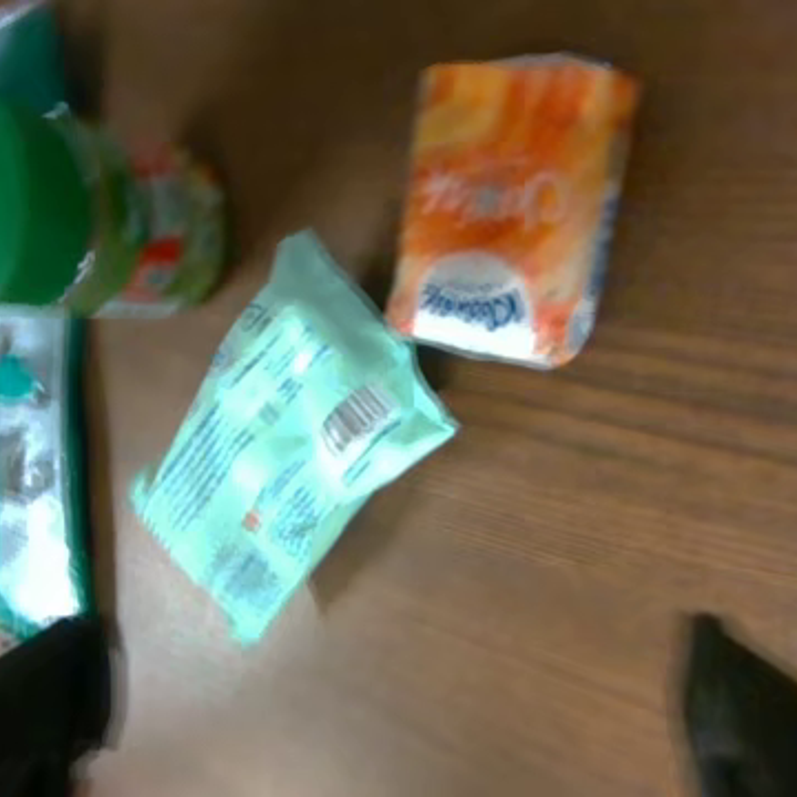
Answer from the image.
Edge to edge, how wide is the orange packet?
Looks like 5.4 cm.
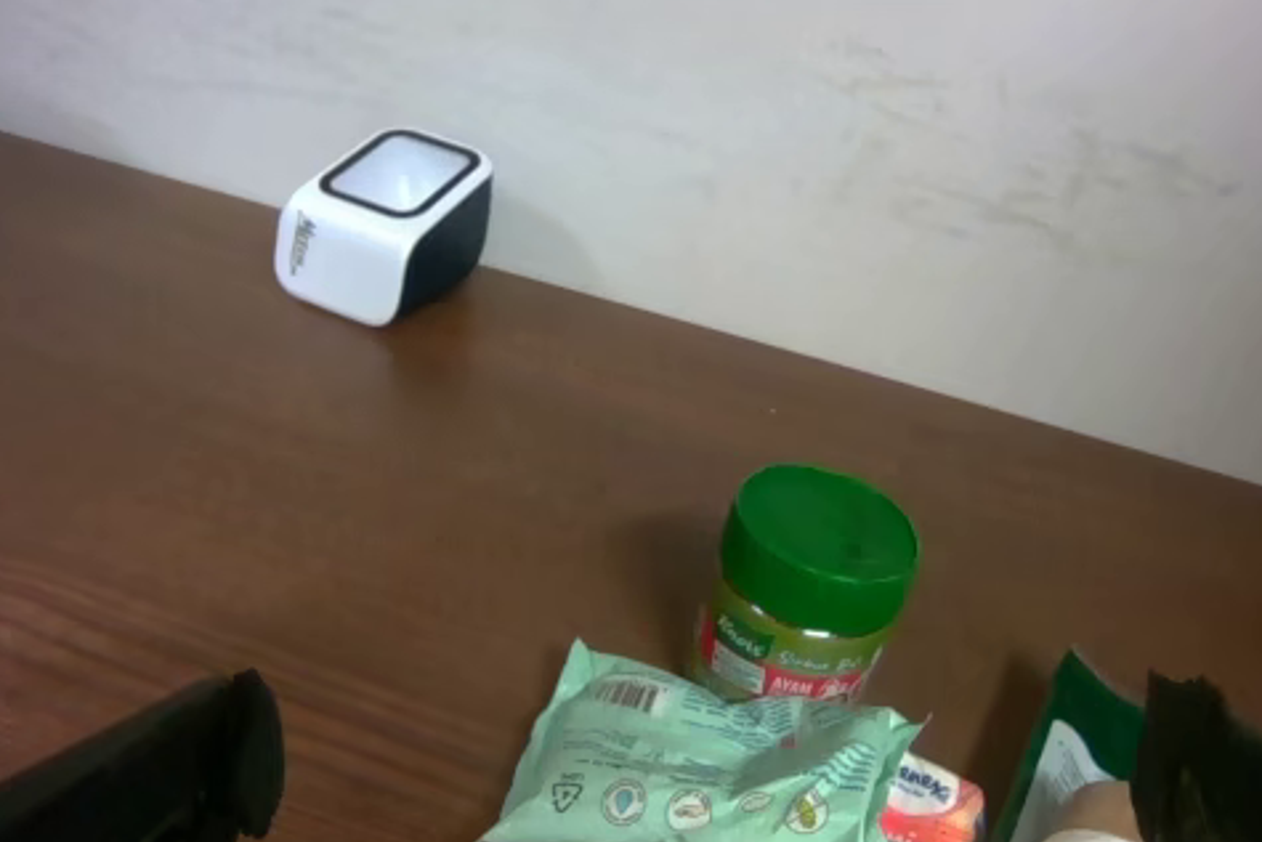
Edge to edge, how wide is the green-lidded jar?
Looks like 5.7 cm.
